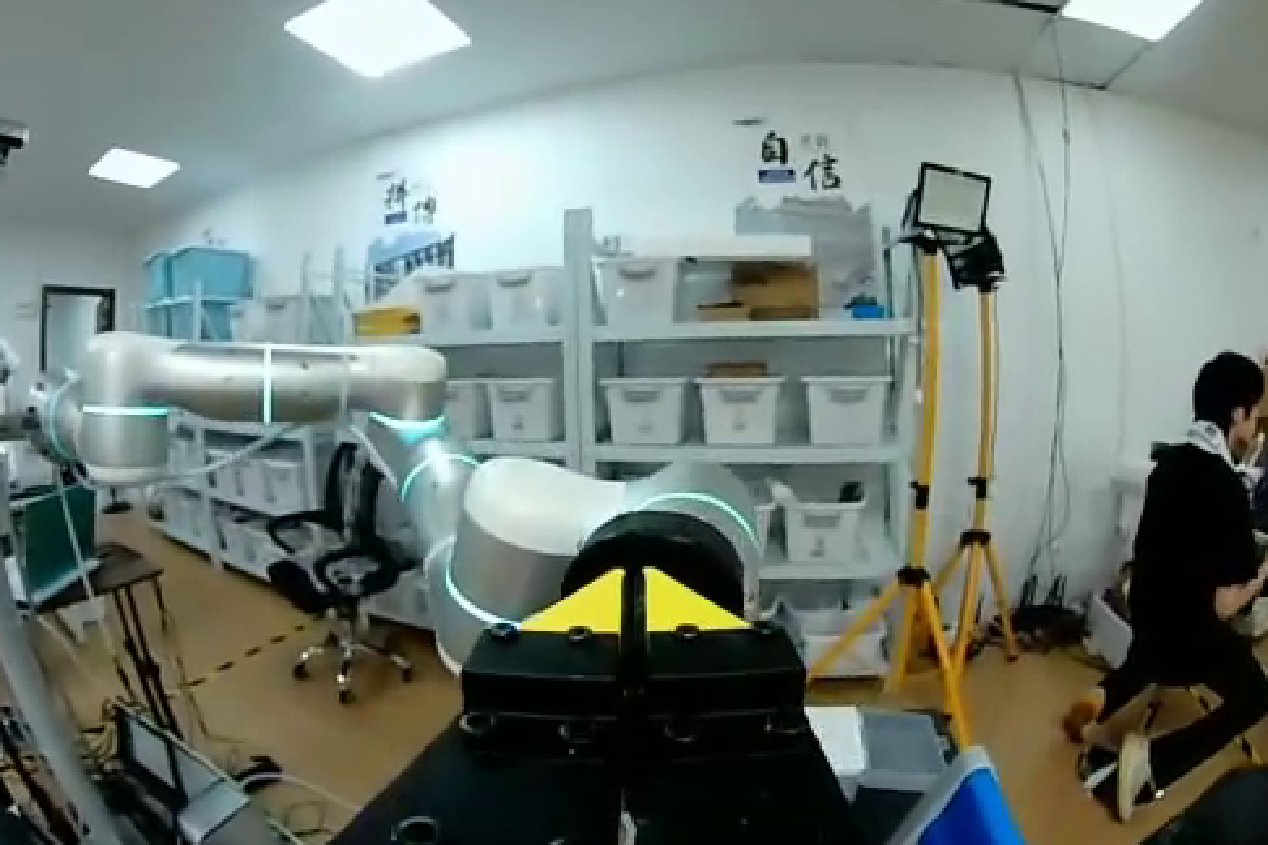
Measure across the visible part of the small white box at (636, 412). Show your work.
Actual span: about 25.0 cm
Edge pixels: (609, 412), (682, 412)
Span in the image = 682 - 609 = 73 px
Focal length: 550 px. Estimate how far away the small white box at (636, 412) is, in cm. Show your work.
Depth = focal length * actual span / span in the image = 550 * 25.0 / 73 = 188.4 cm
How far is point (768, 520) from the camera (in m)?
1.741
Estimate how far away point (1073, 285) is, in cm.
189.7
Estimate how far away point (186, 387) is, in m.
0.484
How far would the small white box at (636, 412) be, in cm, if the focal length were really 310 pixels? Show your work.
Depth = focal length * actual span / span in the image = 310 * 25.0 / 73 = 106.2 cm
